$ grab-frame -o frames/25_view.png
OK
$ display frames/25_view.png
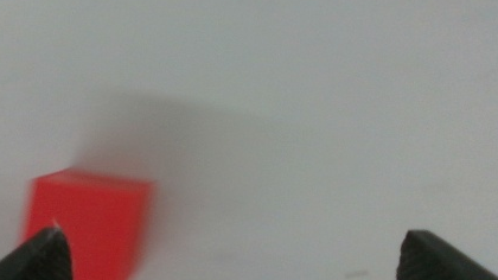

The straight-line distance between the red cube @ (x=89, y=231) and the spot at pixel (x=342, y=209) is 14.3 cm.
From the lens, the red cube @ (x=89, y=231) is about 21.0 cm away.
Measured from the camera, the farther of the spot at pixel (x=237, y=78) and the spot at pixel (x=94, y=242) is the spot at pixel (x=237, y=78).
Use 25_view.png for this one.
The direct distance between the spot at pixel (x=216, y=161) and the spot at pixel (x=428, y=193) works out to 11.5 cm.
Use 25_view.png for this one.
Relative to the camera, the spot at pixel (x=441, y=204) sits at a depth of 29.9 cm.
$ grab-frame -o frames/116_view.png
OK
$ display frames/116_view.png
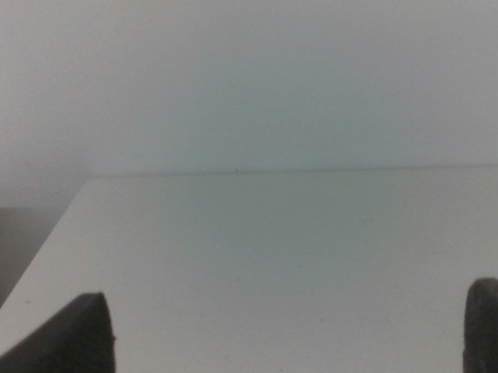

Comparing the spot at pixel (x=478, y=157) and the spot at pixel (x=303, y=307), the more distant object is the spot at pixel (x=478, y=157).
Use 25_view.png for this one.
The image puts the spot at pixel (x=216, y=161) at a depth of 29.4 cm.
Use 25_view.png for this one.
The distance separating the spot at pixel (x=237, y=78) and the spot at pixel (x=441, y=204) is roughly 12.8 cm.
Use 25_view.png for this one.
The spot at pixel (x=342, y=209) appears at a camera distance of 29.8 cm.
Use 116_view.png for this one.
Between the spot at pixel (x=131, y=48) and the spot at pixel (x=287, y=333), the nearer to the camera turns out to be the spot at pixel (x=287, y=333).
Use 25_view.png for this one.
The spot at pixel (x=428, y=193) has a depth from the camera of 29.8 cm.
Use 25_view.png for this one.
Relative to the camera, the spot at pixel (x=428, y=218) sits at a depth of 29.9 cm.
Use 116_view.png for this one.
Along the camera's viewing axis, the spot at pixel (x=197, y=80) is 61.6 cm out.
